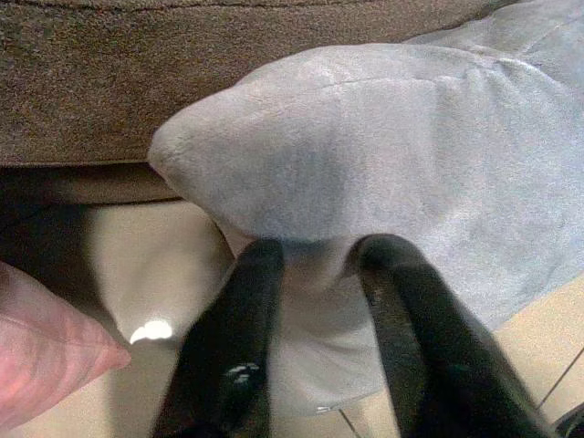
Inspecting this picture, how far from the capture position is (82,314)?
1.149 feet

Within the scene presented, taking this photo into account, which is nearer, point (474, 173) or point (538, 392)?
point (474, 173)

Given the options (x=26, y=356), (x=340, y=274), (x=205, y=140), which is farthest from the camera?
(x=26, y=356)

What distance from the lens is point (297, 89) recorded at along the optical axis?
93 millimetres

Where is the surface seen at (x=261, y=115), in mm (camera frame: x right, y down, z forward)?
(-8, -25, 89)

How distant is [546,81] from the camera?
119 mm

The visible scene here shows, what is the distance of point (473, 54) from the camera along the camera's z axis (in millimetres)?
119

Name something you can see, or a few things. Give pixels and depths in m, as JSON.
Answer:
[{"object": "grey pillow", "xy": [383, 164], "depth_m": 0.098}]

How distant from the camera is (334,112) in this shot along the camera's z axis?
9.3 centimetres

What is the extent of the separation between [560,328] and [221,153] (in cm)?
62.5

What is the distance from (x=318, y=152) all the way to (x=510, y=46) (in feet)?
0.271

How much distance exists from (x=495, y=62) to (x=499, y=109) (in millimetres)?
17

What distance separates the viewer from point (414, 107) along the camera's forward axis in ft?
0.336

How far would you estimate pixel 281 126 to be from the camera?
8.9cm

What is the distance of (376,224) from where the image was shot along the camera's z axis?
0.101 meters

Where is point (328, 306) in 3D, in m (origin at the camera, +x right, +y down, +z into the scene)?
(0.011, 0.029, 0.125)

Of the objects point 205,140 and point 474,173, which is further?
point 474,173

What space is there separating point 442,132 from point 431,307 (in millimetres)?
58
